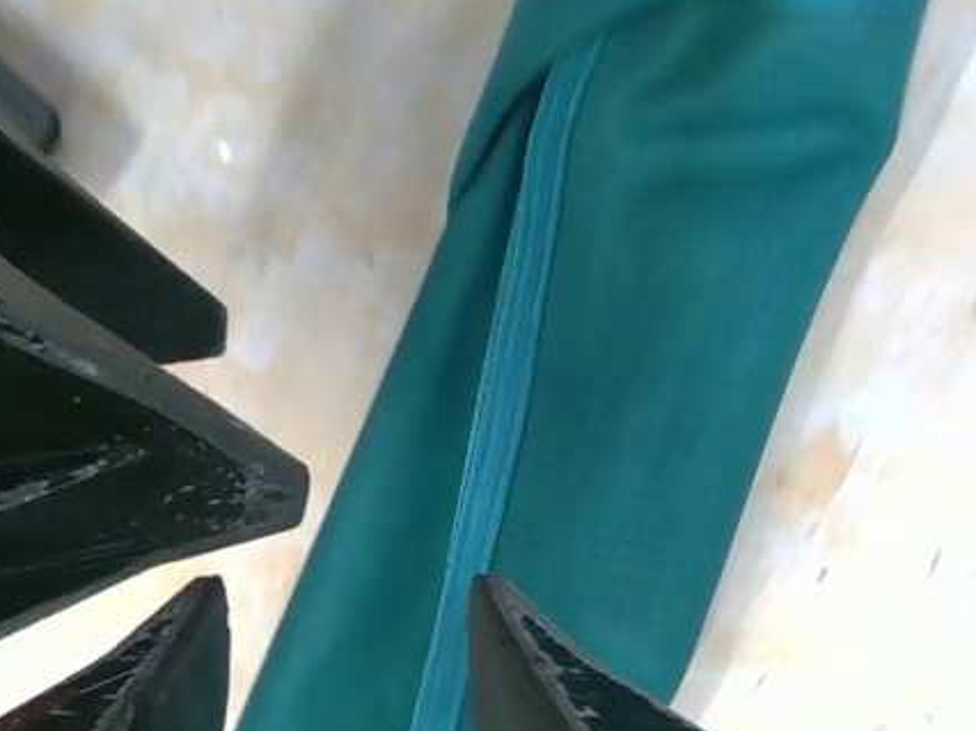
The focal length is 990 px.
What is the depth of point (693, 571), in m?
0.217
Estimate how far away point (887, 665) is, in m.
0.220
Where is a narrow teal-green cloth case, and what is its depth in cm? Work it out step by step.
Location: (686, 118)
Opposite edges: (395, 353), (748, 487)
Size in pixels = √((748 - 395)² + (487 - 353)²) = 378 px
Physical size ≈ 8.2 cm
Depth = focal length · physical size / size in pixels = 990 · 8.2 / 378 = 21.5 cm
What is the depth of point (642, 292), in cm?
21.1
